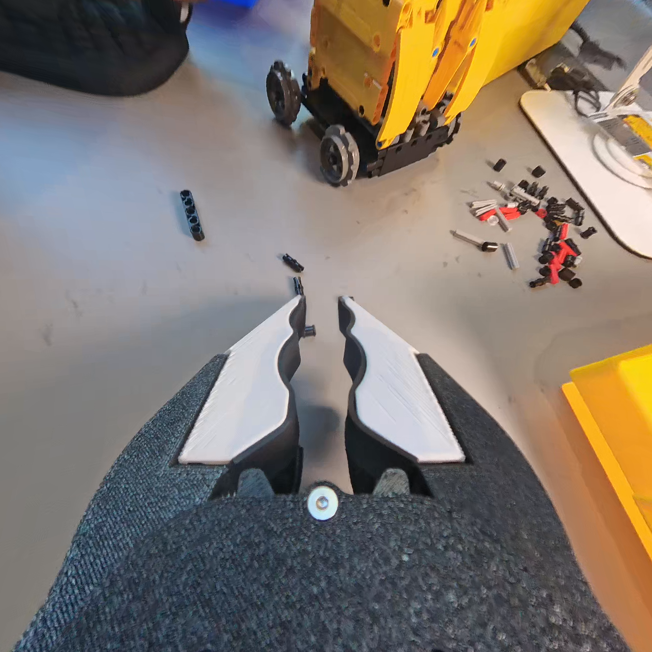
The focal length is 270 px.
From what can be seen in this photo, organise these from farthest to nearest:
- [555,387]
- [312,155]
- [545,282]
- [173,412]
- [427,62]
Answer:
[312,155] > [545,282] > [555,387] > [427,62] > [173,412]

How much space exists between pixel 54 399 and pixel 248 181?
0.184 meters

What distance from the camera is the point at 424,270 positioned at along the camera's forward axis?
20.1 cm

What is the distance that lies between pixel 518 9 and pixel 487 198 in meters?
0.147

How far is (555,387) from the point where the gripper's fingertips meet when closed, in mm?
161

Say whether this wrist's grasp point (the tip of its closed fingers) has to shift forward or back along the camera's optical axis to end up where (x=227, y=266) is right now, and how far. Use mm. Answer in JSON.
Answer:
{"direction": "forward", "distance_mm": 30}

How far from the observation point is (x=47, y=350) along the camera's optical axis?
148mm

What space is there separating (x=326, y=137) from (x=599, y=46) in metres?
0.495

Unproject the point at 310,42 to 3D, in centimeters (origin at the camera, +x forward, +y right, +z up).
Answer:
(19.5, -1.1, 20.2)

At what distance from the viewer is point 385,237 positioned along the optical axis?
209 mm

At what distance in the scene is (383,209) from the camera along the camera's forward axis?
8.62 inches

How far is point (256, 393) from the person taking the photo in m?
0.079

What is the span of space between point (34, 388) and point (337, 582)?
18.1cm

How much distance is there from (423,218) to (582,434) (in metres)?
0.180

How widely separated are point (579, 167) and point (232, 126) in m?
0.328

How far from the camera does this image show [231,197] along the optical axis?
205mm

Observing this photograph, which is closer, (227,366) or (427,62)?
(227,366)

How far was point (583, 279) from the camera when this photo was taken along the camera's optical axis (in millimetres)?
217

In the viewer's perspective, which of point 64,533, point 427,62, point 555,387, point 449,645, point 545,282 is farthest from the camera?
point 545,282

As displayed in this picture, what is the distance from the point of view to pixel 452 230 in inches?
8.65

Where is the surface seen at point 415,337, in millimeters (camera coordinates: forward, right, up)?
(180, 59, -8)

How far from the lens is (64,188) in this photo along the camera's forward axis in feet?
0.618

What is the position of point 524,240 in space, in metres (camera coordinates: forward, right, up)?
(0.226, 0.164, 0.071)

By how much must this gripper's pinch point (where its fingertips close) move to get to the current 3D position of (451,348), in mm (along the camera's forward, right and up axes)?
(27, 83, -29)

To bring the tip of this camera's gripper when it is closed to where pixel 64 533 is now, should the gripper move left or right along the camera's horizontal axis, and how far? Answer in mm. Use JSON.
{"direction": "left", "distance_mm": 116}

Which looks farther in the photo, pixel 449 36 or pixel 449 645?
pixel 449 36
